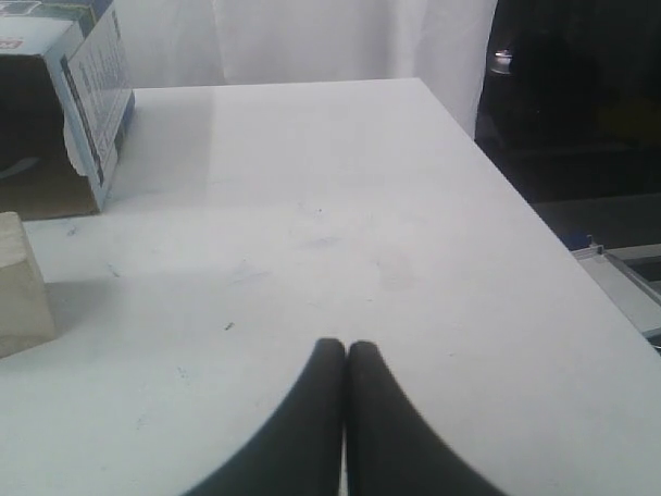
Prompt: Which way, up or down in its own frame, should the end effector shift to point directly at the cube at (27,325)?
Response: To aim directly at the cube at (27,325), the end effector must shift, in its own frame, down.

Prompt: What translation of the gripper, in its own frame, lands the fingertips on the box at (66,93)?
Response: 201 mm left, 33 mm up and 308 mm forward in the hand's frame.

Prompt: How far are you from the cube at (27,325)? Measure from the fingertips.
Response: It's 277 mm.

